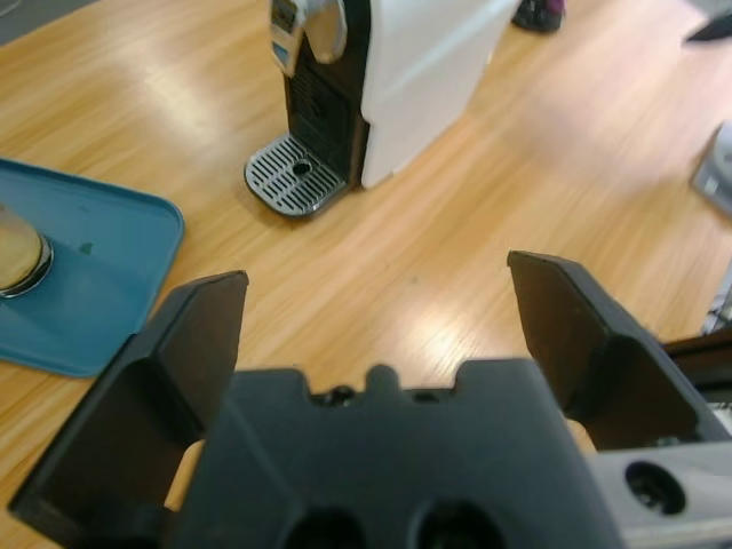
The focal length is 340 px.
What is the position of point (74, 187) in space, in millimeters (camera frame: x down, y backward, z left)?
(-104, -318, 284)

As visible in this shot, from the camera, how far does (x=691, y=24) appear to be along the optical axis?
618mm

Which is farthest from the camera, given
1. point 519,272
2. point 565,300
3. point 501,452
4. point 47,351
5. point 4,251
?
point 47,351

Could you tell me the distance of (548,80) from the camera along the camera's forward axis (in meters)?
0.482

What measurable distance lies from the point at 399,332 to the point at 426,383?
0.176ft

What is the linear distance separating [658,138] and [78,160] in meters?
0.723

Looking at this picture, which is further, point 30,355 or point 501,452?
point 30,355

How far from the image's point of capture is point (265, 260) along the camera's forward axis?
32.9 cm

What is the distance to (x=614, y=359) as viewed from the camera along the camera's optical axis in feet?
0.248

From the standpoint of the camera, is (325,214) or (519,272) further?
(325,214)

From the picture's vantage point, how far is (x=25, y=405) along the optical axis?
0.258 meters

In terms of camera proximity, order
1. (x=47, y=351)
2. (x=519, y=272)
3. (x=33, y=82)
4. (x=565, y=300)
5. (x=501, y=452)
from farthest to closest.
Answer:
(x=33, y=82), (x=47, y=351), (x=519, y=272), (x=565, y=300), (x=501, y=452)

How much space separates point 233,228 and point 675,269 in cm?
50.8

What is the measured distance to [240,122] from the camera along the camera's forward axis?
0.374 meters

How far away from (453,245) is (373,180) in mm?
110

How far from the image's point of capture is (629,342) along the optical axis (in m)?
0.072

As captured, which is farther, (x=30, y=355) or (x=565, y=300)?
(x=30, y=355)

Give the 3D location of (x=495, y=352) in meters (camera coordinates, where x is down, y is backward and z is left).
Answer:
(0.056, -0.336, -0.121)

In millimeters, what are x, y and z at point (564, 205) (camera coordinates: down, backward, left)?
(-111, -411, -231)

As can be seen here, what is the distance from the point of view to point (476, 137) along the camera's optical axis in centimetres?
42.3

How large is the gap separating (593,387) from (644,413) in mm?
13

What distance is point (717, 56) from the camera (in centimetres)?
59.5

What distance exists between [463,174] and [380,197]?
0.110m
